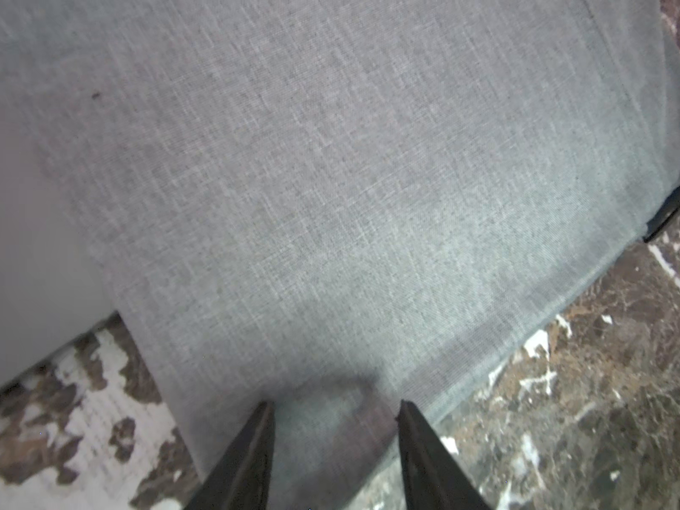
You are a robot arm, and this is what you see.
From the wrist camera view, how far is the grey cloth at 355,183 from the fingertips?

Looks like 7.6 cm.

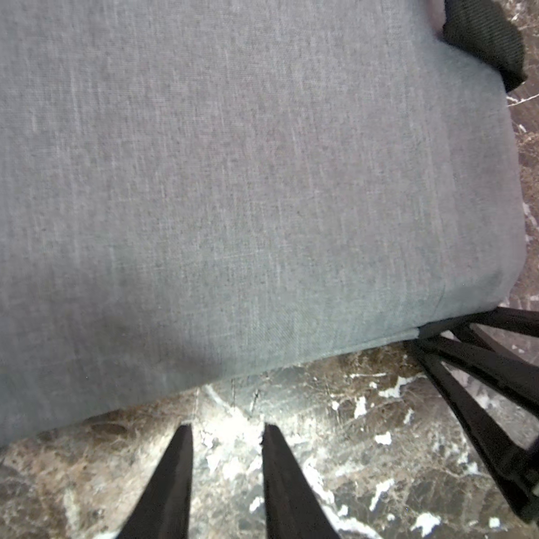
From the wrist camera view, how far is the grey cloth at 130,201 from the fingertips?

Looks like 7.7 cm.

